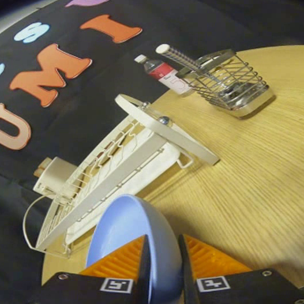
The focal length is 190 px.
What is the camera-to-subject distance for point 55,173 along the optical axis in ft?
2.007

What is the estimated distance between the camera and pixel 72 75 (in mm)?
704

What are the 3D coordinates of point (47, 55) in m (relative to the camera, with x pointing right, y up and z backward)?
(-0.451, 0.508, -0.633)

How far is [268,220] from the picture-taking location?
4.45 inches

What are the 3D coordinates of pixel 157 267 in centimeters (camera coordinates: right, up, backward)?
(0.3, -6.9, -8.2)

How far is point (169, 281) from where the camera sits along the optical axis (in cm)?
7.9

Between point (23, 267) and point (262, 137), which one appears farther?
point (23, 267)

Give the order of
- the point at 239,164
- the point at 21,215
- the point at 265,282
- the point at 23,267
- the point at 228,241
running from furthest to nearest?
the point at 21,215 > the point at 23,267 > the point at 239,164 > the point at 228,241 > the point at 265,282

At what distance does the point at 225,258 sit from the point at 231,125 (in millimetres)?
203

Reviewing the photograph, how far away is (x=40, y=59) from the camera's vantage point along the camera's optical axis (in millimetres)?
638

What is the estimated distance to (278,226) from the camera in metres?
0.103

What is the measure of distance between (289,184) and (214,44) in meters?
0.825

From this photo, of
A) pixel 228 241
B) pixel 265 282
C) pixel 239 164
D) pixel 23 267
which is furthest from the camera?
pixel 23 267

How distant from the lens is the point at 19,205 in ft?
2.886

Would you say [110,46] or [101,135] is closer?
[110,46]

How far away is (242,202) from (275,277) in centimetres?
9.5

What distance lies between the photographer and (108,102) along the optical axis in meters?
0.788

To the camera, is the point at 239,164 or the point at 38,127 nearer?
the point at 239,164

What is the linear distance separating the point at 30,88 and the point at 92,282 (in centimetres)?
93.0

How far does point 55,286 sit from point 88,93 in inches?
32.47

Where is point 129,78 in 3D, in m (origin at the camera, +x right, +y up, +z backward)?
(-0.092, 0.359, -0.744)

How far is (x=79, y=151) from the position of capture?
0.891 m

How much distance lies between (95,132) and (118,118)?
13.3 centimetres
